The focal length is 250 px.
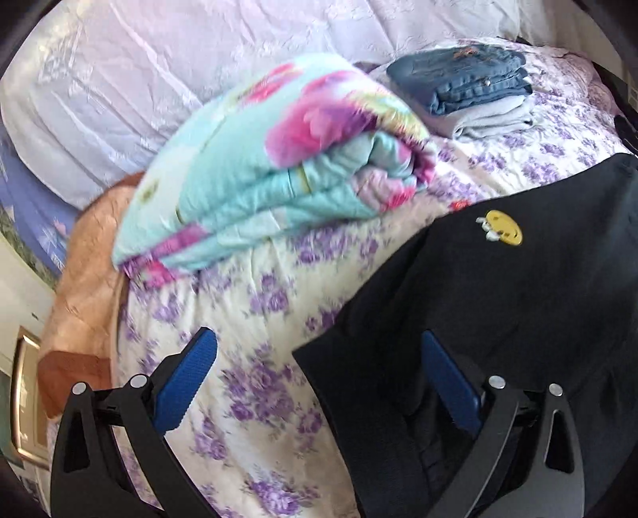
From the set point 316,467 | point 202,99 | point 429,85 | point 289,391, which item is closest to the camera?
point 316,467

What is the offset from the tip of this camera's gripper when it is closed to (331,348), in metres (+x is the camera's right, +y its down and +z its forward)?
(0.010, 0.021, 0.022)

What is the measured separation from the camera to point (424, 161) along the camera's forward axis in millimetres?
219

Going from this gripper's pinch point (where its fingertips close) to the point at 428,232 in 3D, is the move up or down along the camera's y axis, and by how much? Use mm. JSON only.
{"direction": "up", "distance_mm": 58}

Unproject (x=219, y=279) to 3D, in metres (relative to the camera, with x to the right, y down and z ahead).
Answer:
(-0.110, 0.019, 0.263)

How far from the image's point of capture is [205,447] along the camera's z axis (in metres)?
0.15

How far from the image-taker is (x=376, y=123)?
0.612ft

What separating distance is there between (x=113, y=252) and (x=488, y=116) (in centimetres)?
60.3

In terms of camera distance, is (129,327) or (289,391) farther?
(129,327)

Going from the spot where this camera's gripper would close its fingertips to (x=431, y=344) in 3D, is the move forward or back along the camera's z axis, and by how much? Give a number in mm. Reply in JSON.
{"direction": "back", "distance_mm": 34}

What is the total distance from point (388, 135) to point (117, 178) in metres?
0.70

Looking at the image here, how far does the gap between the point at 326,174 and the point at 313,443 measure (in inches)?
8.96

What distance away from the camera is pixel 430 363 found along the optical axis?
0.10 m

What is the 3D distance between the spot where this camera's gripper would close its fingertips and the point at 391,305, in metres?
0.06

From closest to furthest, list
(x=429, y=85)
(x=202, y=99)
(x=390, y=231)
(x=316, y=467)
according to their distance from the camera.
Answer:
(x=316, y=467)
(x=390, y=231)
(x=429, y=85)
(x=202, y=99)

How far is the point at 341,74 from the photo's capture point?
0.26 m

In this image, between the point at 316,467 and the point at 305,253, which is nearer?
the point at 316,467

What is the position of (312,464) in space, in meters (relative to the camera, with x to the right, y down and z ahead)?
(-0.003, 0.145, 0.133)

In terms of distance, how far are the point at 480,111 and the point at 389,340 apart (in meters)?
0.35

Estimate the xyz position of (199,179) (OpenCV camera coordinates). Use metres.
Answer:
(-0.125, -0.089, 0.232)

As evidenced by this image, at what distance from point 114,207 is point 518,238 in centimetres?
65.6

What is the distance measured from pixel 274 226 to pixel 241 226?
0.04 metres

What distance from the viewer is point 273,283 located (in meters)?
0.23

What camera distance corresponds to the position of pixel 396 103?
20.5 cm

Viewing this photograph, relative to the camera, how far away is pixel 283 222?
0.25 metres

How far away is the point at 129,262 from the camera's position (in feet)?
0.92

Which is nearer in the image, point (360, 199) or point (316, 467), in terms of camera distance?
point (316, 467)
